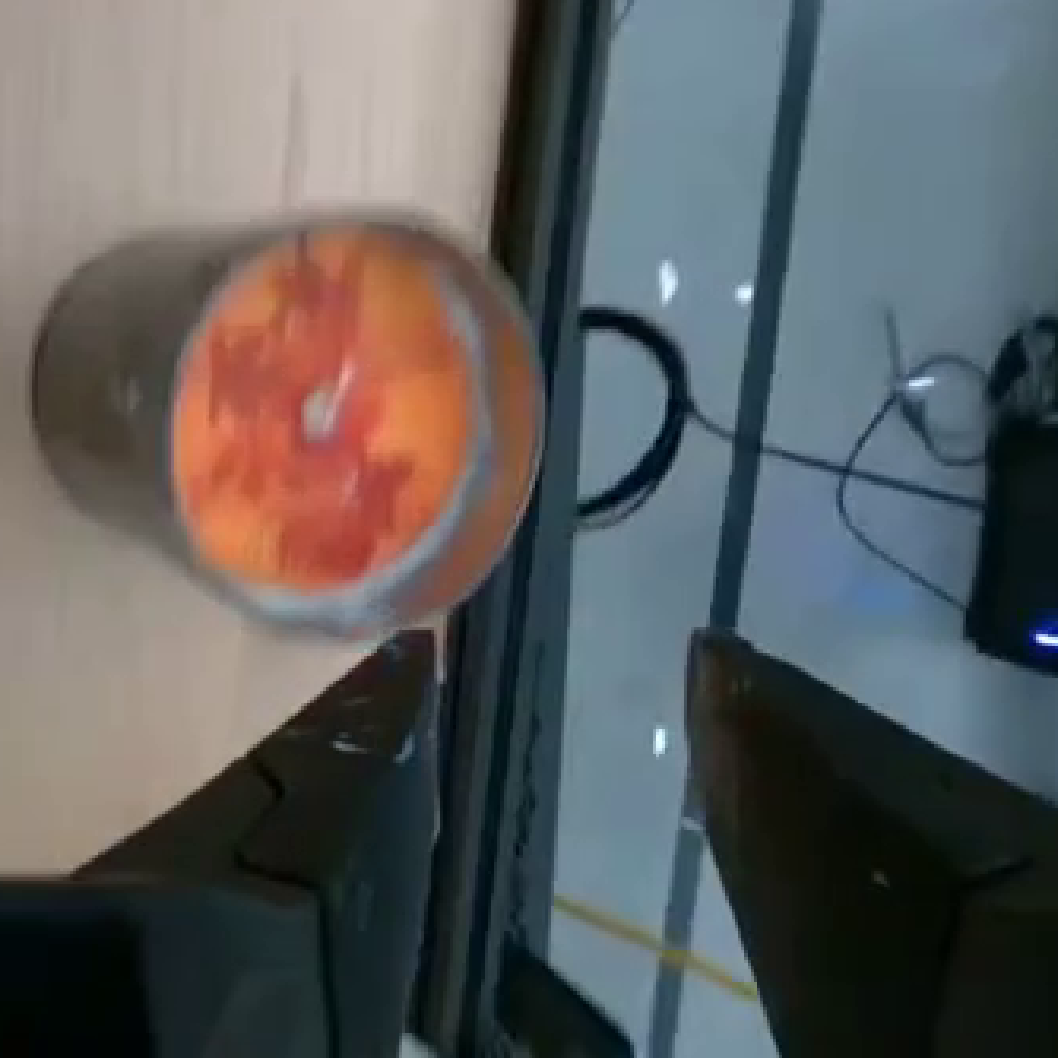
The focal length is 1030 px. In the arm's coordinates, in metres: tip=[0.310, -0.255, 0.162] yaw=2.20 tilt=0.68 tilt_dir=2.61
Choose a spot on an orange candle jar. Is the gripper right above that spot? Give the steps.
Orange candle jar: at (302, 419)
Where the gripper would land: (237, 565)
Error right in the image ~ 0.014 m
Error up in the image ~ 0.024 m
Image right, in the arm's axes = (cos(yaw), sin(yaw)) = (cos(2.20), sin(2.20)) = (-0.589, 0.808)
Image up, in the arm's axes = (-sin(yaw), cos(yaw)) = (-0.808, -0.589)
Move = error right * image right + error up * image up = 0.014 * (-0.589, 0.808) + 0.024 * (-0.808, -0.589) = (-0.028, -0.003) m
Goal = tip + move = (0.310, -0.255) + (-0.028, -0.003) = (0.282, -0.258) m
Distance to move = sqrt((-0.028)**2 + (-0.003)**2) = 0.028 m
Lined up (within 0.02 m)? 0.028 >= 0.02, so no
